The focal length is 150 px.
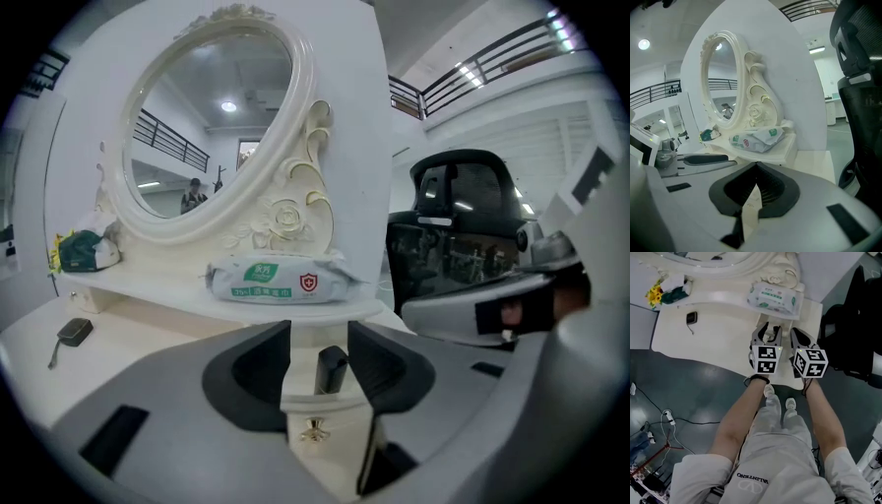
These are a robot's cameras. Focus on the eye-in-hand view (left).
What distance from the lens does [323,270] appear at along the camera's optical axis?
16.2cm

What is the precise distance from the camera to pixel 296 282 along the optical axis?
0.156 meters

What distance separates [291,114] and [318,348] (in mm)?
379

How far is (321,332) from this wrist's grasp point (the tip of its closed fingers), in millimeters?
96

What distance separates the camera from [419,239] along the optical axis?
0.417 m

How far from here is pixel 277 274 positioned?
154 mm

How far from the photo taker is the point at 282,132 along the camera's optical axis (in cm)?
20.7

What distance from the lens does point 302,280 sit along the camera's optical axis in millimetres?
156

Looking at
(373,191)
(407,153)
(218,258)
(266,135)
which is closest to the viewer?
(266,135)

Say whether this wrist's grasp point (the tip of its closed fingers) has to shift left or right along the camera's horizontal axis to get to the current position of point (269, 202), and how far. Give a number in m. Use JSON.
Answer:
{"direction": "left", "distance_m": 0.089}

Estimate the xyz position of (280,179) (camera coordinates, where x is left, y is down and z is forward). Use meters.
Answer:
(0.062, -0.122, 0.234)

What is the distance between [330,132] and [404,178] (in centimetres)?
397.8

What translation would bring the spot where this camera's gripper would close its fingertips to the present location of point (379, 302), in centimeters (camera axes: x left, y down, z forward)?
(-7.7, 1.6, 7.6)

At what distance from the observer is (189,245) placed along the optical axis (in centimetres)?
22.8

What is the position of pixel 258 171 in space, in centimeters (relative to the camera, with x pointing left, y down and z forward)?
(9.5, -13.0, 21.6)

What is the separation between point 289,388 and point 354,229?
0.303m

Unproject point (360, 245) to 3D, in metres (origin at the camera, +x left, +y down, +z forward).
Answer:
(-0.101, -0.013, 0.333)

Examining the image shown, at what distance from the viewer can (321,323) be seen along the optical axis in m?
0.154

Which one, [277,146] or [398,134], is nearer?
[277,146]

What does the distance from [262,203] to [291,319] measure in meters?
0.191

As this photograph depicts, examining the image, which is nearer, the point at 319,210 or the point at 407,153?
the point at 319,210

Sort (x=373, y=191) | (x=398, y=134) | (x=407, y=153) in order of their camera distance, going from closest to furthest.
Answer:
(x=373, y=191)
(x=398, y=134)
(x=407, y=153)

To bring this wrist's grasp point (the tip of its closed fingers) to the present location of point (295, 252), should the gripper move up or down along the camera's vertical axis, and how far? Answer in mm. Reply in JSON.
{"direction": "up", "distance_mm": 51}

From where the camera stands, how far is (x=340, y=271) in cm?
17.0

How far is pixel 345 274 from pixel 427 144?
309.1 centimetres

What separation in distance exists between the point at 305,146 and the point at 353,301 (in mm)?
262
